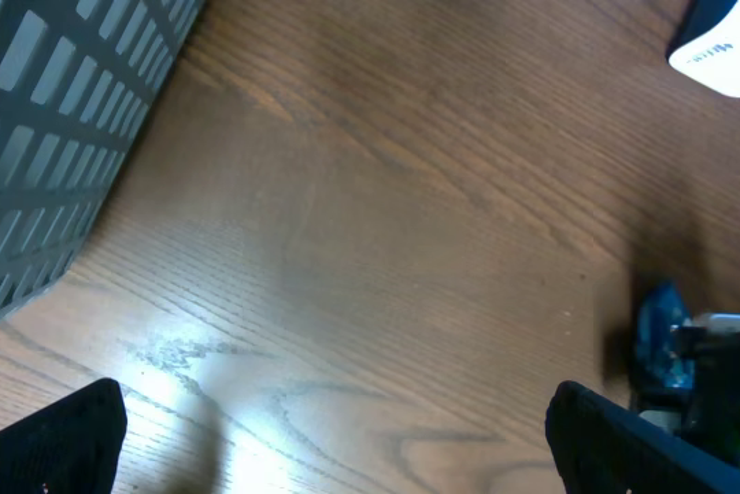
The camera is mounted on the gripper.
distance, fingertips to the white barcode scanner = 44 centimeters
